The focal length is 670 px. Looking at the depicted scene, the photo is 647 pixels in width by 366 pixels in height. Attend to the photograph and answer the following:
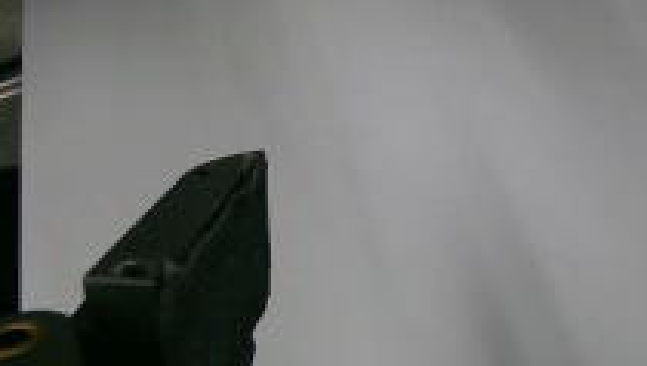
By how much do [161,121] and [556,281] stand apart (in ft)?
0.497

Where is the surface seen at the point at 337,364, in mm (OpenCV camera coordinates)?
(5, 50, 187)

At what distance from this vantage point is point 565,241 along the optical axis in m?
0.183

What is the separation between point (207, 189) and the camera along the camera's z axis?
8.9 cm

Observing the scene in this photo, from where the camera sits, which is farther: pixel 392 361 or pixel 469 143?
pixel 469 143

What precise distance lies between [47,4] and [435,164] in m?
0.199

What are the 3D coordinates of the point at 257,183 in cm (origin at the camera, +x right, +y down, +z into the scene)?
(-0.9, 0.0, 9.3)

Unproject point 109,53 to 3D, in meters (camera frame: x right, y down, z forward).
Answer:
(-0.085, -0.052, 0.281)

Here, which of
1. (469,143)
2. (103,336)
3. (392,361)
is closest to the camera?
(103,336)

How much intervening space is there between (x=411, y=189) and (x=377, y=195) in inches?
0.43

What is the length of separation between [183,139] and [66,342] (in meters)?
0.181

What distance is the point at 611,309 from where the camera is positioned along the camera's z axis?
17.0 centimetres

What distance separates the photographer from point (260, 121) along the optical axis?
239mm

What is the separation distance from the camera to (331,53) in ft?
0.805

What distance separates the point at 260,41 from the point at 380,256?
0.105 m

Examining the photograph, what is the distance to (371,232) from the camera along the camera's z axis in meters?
0.204

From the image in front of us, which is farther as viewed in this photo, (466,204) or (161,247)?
(466,204)

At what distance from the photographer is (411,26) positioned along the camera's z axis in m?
0.240

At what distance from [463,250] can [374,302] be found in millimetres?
30

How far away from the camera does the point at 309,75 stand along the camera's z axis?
24.3 centimetres

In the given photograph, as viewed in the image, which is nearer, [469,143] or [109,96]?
[469,143]

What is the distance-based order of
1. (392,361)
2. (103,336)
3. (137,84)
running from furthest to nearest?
(137,84)
(392,361)
(103,336)

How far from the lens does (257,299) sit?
93mm
